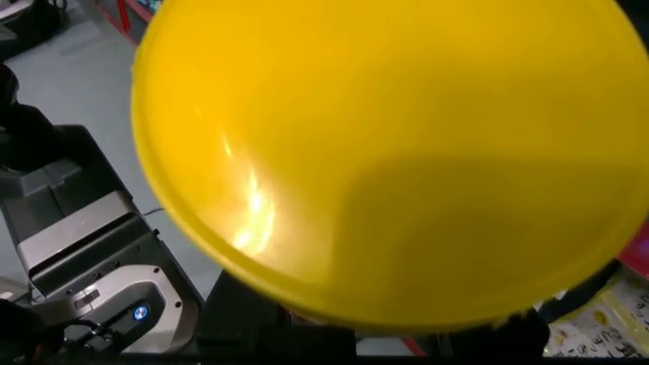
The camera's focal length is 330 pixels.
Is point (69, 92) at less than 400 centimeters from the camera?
Yes
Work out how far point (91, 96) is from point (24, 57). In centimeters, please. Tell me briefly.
Roughly 70 centimeters.
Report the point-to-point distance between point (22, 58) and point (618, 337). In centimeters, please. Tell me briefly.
299 centimeters or so.
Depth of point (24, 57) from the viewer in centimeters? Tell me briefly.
About 209 centimeters from the camera.
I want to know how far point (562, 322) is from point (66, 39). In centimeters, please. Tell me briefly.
I'd say 283 centimeters.
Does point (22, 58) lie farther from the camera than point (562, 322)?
Yes
